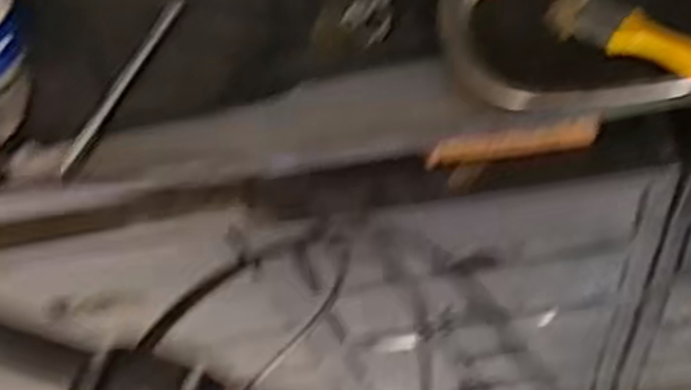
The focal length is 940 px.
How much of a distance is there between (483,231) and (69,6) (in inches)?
15.52

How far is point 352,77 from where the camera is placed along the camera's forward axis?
0.740m

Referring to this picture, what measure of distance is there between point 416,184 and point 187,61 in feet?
0.683

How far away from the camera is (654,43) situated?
0.663m

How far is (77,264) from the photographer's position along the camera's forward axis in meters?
0.979

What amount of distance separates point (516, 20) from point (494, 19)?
0.060ft

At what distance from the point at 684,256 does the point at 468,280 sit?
0.242 m

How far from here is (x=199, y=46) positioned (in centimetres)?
75.2

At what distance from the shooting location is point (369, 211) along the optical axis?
2.620ft

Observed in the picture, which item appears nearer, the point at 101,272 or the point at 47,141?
the point at 47,141

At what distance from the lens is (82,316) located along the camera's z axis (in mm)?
978

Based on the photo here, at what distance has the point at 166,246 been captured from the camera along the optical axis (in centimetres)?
98.9

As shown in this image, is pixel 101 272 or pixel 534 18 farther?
pixel 101 272

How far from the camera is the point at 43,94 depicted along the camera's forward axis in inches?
29.86

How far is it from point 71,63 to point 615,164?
44.7 cm

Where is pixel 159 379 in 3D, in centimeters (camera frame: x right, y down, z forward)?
(-6.7, 6.8, 36.1)

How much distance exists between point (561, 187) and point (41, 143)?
0.423 metres

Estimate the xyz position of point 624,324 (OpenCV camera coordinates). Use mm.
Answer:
(337, 157, 1110)

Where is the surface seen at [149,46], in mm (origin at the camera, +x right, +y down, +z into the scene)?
(-150, -116, 761)

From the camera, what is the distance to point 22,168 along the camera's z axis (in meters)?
0.733
